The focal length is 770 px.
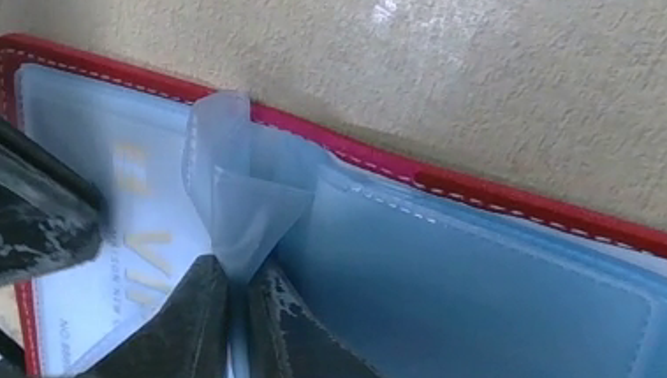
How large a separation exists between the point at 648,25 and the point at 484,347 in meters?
0.06

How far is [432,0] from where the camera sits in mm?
115

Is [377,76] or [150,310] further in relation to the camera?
[150,310]

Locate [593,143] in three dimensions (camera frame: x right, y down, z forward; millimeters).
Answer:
(37, -7, 113)

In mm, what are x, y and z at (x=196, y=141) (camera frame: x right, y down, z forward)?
(-25, -9, 137)

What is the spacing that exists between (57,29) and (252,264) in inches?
2.68

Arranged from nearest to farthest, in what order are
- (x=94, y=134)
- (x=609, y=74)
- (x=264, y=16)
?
(x=609, y=74) < (x=264, y=16) < (x=94, y=134)

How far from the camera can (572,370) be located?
0.12 meters

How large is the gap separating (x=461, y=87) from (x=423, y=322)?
1.56 inches

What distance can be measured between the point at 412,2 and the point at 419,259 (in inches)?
1.61

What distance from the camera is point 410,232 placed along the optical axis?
125 mm

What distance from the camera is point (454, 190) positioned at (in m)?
0.12

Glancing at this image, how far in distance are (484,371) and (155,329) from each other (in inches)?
2.23

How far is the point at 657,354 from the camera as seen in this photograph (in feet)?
0.38

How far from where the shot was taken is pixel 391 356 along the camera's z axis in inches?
5.32

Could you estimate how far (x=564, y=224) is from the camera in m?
0.12

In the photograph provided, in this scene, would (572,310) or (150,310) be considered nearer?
(572,310)

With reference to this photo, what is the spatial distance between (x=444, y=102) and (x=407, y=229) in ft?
0.07

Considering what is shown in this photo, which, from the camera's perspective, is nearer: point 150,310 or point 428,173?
point 428,173

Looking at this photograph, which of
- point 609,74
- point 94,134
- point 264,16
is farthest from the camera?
point 94,134

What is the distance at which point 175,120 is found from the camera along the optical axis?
143 mm

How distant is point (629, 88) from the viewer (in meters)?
0.11

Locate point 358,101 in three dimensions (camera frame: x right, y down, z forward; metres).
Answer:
(0.004, -0.015, 0.128)
